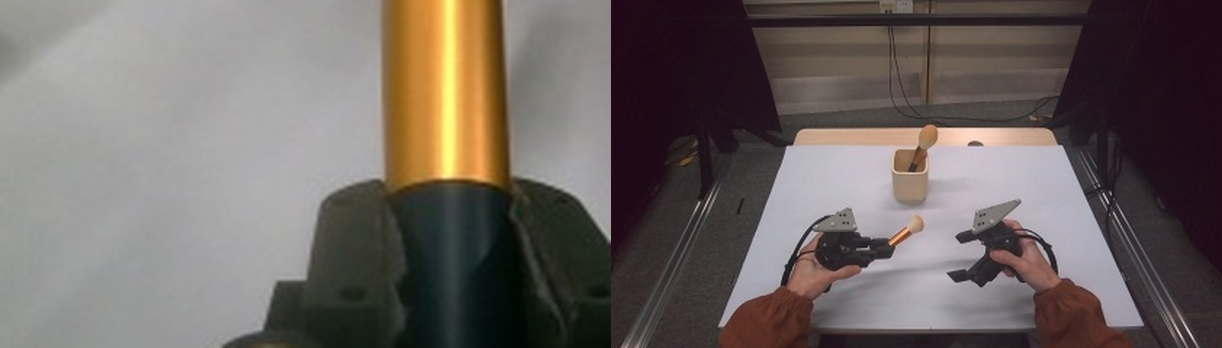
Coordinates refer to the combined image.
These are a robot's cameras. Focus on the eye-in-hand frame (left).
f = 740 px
the point at <150, 309> depth (from camera):
185 mm.
the point at <248, 298> observed depth:
191 mm.
lens-to-point at <35, 15> distance:
257 mm.
